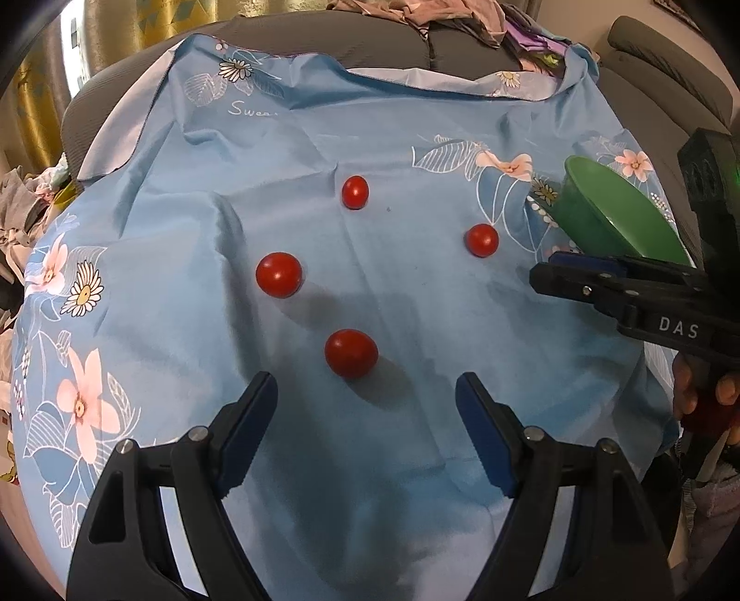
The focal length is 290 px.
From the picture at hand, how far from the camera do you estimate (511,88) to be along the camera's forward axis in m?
0.443

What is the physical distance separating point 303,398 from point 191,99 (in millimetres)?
457

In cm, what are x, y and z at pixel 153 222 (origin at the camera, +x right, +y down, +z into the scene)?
(-20.5, -7.5, 20.2)

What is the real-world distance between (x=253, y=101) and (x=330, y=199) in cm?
31.5

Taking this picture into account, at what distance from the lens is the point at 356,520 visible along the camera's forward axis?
4.57 inches

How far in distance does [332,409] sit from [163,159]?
388 mm

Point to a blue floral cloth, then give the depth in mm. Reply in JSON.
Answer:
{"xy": [184, 230], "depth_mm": 189}

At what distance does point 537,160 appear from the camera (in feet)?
1.207

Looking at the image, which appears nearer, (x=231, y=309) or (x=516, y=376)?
(x=231, y=309)

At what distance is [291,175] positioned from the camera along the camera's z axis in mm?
224

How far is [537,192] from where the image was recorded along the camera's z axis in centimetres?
30.4

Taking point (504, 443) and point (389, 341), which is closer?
point (504, 443)

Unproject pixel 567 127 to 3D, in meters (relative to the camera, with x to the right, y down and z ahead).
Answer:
(0.503, -0.447, 0.493)

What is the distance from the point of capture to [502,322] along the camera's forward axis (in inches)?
7.67

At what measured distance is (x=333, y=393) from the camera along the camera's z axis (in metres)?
0.160

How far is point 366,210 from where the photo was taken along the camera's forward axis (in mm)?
249

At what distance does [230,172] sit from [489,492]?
33.5 cm

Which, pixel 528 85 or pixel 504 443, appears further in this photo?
pixel 528 85
